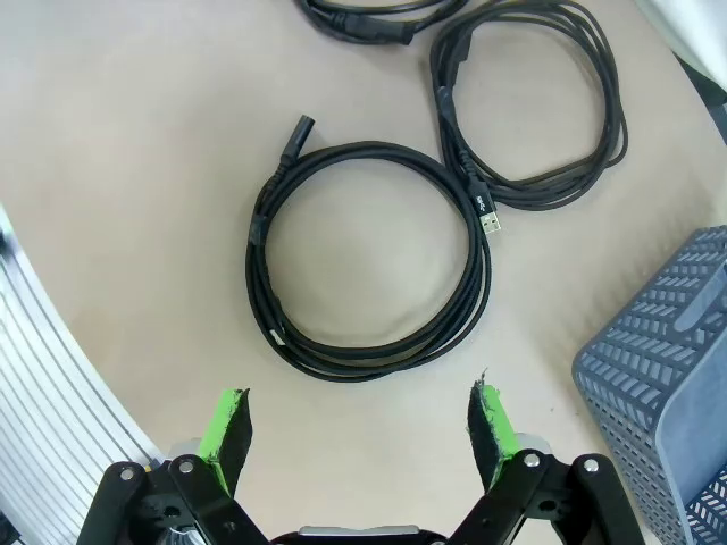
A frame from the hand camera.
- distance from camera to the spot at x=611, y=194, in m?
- 0.282 metres
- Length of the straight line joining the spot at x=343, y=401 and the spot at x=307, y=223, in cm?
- 13.1 centimetres
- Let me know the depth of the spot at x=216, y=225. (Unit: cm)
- 27.9 centimetres
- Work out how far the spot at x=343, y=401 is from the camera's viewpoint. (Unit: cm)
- 29.1 centimetres
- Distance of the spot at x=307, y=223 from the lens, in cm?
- 28.0 centimetres
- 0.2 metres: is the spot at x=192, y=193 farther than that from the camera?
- yes
